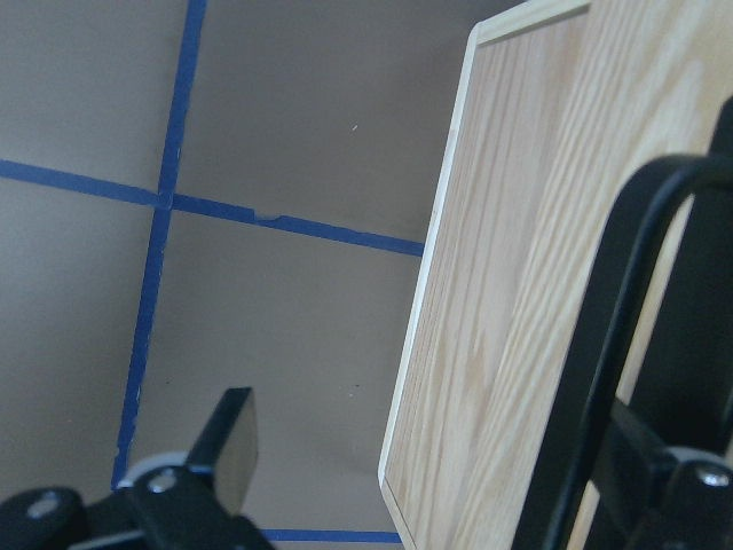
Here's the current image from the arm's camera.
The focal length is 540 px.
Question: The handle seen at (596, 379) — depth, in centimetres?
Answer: 12.6

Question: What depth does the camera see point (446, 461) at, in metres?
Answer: 0.305

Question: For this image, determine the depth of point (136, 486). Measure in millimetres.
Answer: 98

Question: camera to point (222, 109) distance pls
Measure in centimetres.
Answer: 32.2

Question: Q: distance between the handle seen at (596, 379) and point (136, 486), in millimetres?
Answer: 101

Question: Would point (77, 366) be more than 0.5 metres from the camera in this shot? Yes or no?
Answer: no

